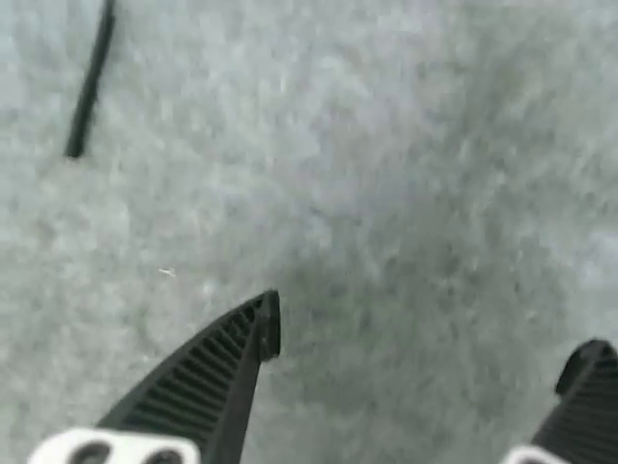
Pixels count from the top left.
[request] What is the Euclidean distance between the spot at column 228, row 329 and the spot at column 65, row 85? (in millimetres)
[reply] 99 millimetres
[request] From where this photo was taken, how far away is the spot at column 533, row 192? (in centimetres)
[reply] 14.1 centimetres
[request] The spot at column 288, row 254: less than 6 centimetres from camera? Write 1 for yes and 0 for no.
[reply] 0
